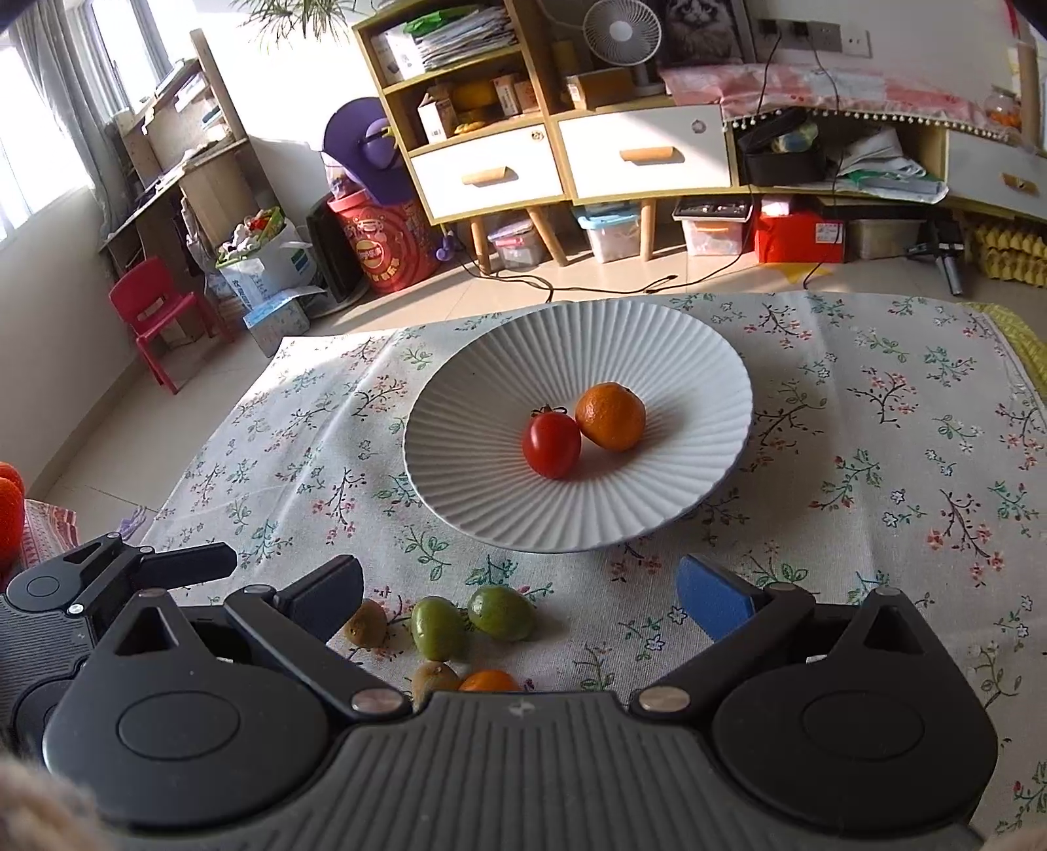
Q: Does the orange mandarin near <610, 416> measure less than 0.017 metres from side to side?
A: No.
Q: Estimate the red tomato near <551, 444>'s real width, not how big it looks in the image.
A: 0.033 metres.
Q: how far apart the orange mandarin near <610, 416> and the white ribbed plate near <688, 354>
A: 0.076 metres.
